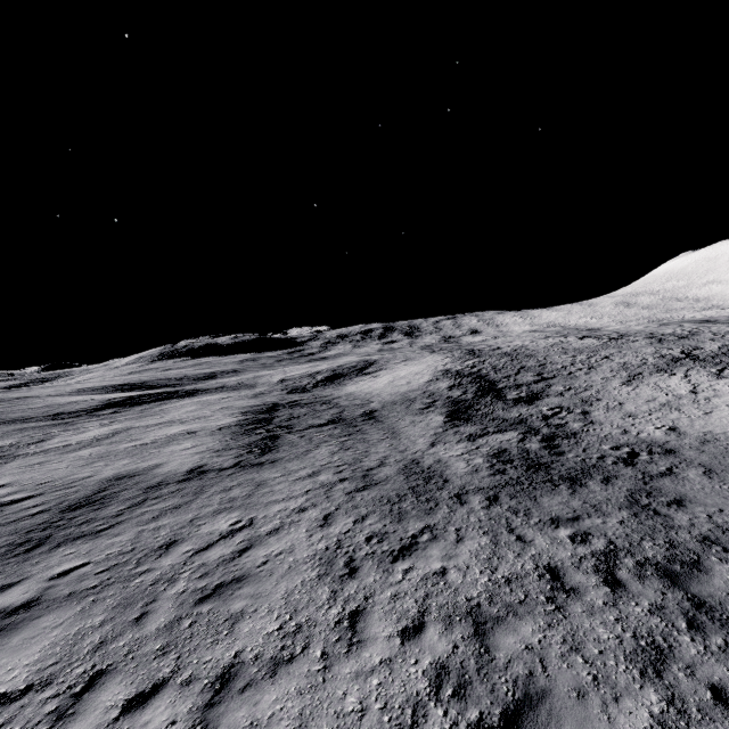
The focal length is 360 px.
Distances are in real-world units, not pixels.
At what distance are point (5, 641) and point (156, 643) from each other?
2952 mm

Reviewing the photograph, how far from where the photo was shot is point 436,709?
15.8 feet

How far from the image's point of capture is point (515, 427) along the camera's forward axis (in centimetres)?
2003

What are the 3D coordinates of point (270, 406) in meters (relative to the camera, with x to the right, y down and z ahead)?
(-7.78, 3.44, 30.17)

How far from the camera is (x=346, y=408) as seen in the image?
89.1 ft

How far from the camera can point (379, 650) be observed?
19.0 feet

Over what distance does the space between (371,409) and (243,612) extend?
19.8m

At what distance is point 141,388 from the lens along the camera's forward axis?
6362 centimetres

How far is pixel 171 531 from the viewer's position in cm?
1040

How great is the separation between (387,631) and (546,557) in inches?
157

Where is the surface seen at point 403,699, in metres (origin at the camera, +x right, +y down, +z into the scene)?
(0.54, 4.57, 4.97)

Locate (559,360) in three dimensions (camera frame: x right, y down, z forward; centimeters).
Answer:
(2032, -41, 3791)

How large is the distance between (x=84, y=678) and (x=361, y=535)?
5.66 metres

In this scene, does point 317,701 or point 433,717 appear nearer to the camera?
point 433,717

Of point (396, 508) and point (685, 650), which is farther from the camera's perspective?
point (396, 508)

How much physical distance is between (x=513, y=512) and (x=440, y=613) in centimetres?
457

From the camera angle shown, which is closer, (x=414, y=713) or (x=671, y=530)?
(x=414, y=713)

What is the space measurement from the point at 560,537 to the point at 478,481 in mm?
3917

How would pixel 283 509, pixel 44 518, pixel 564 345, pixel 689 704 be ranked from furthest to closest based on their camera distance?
1. pixel 564 345
2. pixel 44 518
3. pixel 283 509
4. pixel 689 704

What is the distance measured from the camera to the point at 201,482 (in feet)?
46.4

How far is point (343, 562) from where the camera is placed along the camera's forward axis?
27.2ft

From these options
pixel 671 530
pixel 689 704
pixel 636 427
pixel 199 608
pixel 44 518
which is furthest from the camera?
pixel 636 427

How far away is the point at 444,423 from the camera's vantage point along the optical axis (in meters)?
21.6
